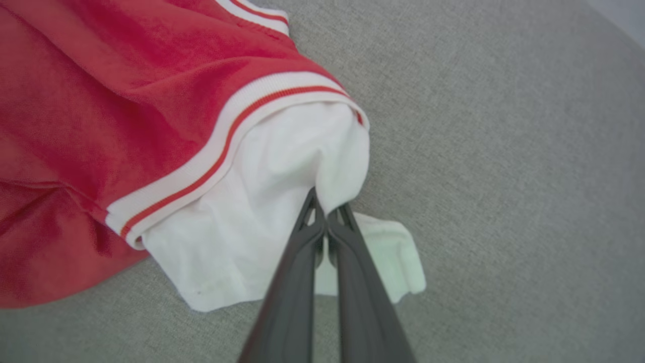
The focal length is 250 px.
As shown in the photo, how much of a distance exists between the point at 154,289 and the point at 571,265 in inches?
10.53

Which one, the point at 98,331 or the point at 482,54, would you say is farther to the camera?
the point at 482,54

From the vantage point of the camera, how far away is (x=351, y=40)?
158 millimetres

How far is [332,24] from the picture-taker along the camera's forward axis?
15.8cm

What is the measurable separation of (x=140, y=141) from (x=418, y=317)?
7.23 inches

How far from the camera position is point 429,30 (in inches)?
6.64

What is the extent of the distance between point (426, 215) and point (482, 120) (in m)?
0.08

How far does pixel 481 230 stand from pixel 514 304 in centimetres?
5.3

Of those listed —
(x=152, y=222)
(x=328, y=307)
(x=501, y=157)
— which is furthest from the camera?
(x=501, y=157)

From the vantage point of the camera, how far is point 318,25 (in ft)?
0.52

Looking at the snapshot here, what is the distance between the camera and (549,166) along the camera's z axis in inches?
6.59

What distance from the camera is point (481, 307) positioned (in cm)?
14.9

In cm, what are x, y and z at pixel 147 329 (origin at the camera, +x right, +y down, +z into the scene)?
(-9.6, 8.4, 13.2)

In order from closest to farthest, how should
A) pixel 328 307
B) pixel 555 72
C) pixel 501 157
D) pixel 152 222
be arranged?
pixel 152 222
pixel 328 307
pixel 501 157
pixel 555 72

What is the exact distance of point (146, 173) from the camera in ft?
0.40

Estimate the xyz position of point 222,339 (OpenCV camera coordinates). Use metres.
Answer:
(-0.055, 0.089, 0.134)

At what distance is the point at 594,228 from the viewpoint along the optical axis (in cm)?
16.9

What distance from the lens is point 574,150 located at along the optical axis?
17.3 cm

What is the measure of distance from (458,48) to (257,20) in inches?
5.38

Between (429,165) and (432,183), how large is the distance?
1.2cm

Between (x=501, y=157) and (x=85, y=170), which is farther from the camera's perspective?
(x=501, y=157)

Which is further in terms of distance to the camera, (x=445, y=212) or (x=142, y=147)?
(x=445, y=212)

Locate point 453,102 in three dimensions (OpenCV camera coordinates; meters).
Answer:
(0.088, -0.051, 0.162)
